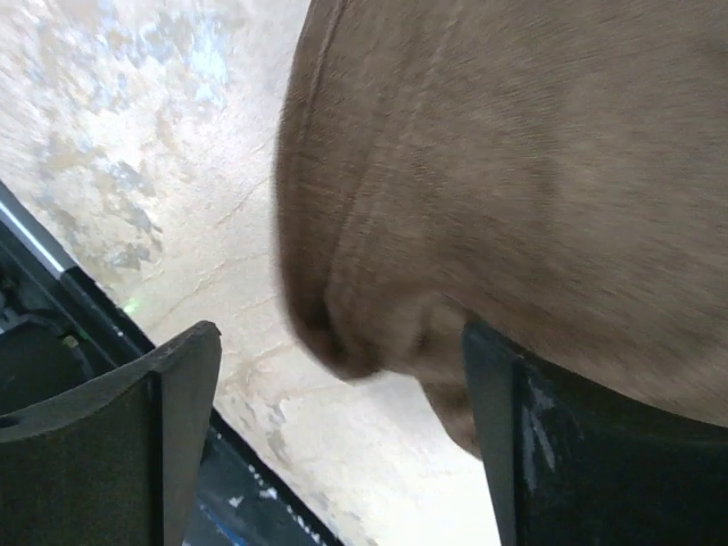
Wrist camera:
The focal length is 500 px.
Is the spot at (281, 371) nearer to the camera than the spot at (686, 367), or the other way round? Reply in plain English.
Going with the spot at (686, 367).

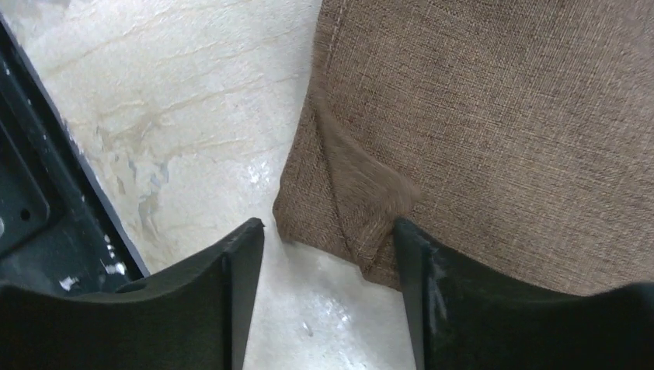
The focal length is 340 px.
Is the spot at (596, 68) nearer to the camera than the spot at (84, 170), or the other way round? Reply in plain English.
Going with the spot at (596, 68).

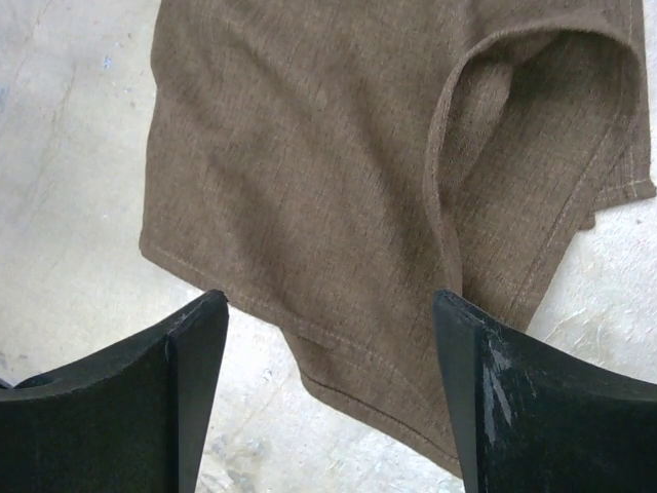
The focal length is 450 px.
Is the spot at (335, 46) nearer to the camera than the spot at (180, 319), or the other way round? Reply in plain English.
Going with the spot at (180, 319).

